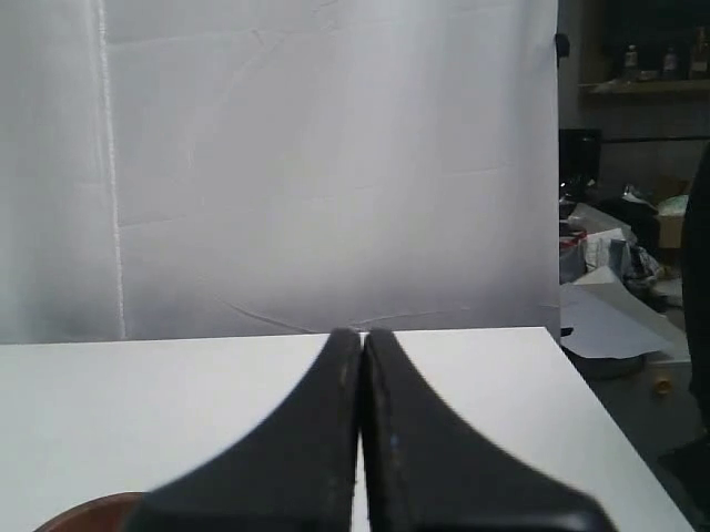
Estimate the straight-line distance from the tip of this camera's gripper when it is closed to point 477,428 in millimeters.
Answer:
444

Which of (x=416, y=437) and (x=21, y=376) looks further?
(x=21, y=376)

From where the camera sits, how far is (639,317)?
41.06 inches

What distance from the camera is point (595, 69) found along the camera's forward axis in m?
2.843

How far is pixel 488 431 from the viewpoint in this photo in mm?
518

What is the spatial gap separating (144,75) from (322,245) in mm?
351

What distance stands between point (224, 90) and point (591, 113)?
2590 mm

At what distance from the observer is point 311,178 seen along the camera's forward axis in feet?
2.649

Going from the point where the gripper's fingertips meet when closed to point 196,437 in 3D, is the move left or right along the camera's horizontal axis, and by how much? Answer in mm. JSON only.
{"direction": "left", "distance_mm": 151}

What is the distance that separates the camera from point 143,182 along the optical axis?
81.4 cm

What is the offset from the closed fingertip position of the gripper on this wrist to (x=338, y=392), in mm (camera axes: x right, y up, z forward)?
(-4, 10, -32)

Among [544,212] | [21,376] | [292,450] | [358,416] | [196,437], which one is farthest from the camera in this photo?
[544,212]

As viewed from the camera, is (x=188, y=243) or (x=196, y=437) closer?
(x=196, y=437)

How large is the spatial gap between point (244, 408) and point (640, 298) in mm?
2328

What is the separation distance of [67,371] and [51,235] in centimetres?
24.5

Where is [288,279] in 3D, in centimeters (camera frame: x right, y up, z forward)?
(-10.0, -5.5, 84.3)

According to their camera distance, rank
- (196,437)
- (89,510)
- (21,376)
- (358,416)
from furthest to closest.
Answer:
(21,376), (196,437), (89,510), (358,416)

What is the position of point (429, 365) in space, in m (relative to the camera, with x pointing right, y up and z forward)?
(0.090, -0.143, 0.648)

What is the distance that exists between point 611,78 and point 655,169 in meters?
0.538

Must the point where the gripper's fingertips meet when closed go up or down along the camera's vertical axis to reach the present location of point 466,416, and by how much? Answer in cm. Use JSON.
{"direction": "down", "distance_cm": 13.7}

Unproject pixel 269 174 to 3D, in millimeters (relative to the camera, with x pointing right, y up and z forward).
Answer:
(-125, 104, 809)

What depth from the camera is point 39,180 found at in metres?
0.795

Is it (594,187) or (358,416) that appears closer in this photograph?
(358,416)

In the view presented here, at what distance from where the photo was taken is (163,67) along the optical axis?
0.784 meters

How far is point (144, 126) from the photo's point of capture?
0.800 meters

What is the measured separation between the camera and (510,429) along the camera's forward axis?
0.521 m

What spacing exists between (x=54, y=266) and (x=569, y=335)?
835 millimetres
